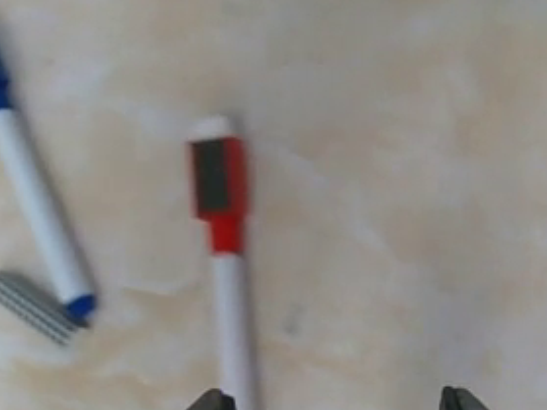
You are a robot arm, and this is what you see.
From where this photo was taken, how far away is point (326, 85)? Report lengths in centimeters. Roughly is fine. About 26 cm from the camera.
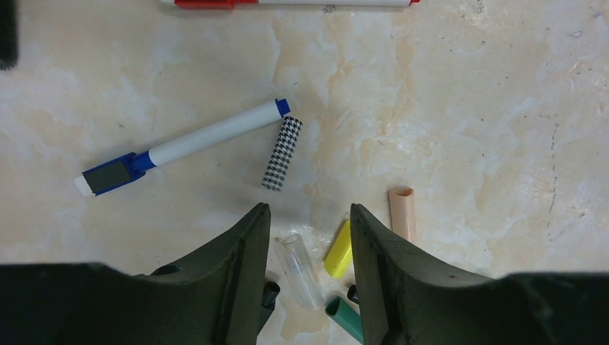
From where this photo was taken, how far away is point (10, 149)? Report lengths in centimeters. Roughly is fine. About 15 cm from the camera.
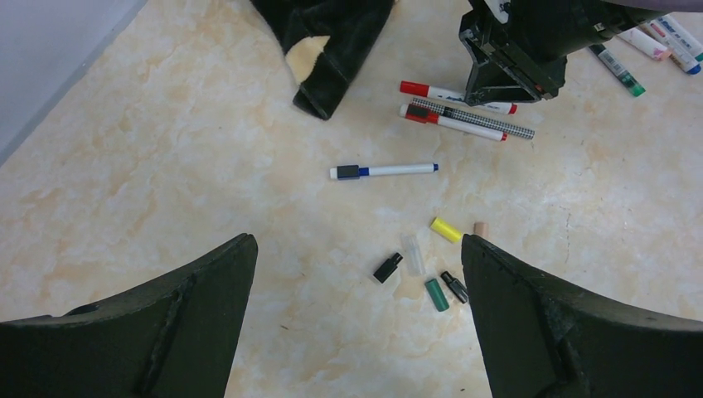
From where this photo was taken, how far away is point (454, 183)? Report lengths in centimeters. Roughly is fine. About 37 cm from the camera.
